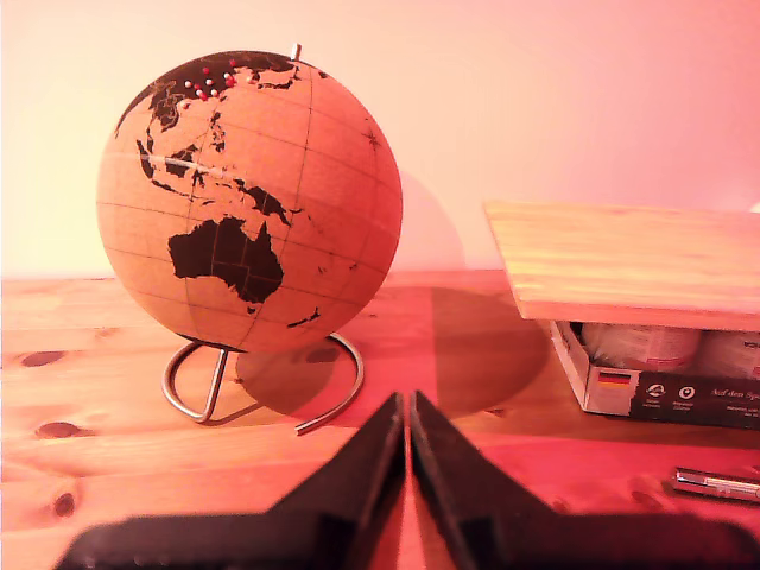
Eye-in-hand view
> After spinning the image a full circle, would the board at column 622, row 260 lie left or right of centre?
Right.
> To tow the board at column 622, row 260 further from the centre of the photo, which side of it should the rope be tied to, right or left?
Right.
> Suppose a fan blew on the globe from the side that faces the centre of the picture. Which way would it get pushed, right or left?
Left.
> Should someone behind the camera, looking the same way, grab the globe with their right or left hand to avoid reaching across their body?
Left.
